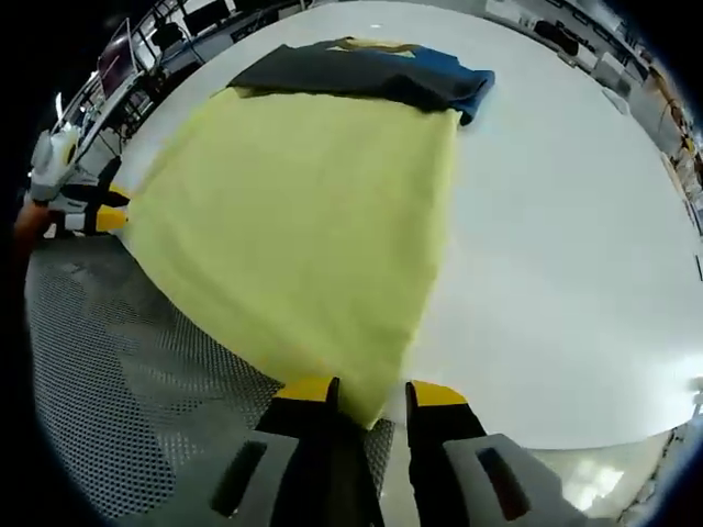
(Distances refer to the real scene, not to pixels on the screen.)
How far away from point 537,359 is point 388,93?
25.3 cm

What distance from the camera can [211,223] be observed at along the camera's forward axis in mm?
152

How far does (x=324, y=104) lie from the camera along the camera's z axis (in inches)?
6.97

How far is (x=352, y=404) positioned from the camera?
116 millimetres

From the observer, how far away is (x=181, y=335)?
0.430 feet

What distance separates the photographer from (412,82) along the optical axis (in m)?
0.15

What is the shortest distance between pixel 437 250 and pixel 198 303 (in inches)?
6.67

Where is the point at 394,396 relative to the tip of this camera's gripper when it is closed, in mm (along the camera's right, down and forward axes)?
(5, 13, -11)

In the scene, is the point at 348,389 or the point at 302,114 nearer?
the point at 348,389

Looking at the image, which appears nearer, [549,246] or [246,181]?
[549,246]

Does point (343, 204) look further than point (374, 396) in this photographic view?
Yes

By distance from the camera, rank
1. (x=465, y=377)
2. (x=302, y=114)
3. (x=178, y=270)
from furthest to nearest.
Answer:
(x=302, y=114) → (x=178, y=270) → (x=465, y=377)

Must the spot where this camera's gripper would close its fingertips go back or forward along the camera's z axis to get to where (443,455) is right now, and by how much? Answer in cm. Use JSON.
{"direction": "back", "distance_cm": 7.6}

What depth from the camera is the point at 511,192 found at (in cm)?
14.4

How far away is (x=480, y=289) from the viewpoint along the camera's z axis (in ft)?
0.42

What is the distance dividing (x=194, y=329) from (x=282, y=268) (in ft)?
0.29

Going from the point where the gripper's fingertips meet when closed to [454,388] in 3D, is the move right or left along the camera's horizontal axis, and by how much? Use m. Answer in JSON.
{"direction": "right", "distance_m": 0.040}

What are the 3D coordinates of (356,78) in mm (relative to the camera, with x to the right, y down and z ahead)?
(-10, -209, 181)

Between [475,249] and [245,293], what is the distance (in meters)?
0.15

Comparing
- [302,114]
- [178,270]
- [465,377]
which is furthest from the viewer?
[302,114]

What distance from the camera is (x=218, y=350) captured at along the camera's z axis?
131 mm

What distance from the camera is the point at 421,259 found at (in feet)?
0.43

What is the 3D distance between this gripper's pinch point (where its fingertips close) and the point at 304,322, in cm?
5.4

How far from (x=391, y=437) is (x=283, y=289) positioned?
4.33 inches

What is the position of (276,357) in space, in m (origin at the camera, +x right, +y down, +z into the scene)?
(-0.054, 0.050, 0.126)

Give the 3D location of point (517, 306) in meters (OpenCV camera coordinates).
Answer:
(0.097, 0.021, 0.124)

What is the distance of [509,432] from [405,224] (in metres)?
0.15
